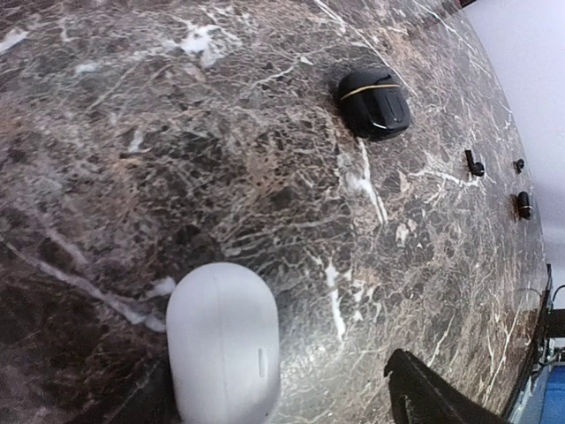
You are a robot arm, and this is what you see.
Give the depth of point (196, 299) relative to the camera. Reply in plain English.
About 3.4 inches from the camera.
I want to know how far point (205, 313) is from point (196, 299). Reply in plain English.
I get 0.2 inches.
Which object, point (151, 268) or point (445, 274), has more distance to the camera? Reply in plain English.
Point (445, 274) is further away.
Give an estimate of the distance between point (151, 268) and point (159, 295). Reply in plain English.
Best guess: 0.4 inches.
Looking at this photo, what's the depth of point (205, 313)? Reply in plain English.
It's 3.4 inches away.
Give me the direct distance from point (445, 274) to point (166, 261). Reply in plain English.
That's roughly 7.9 inches.
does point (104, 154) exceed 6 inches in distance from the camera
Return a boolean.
false
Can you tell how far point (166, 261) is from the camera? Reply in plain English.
Roughly 4.1 inches.
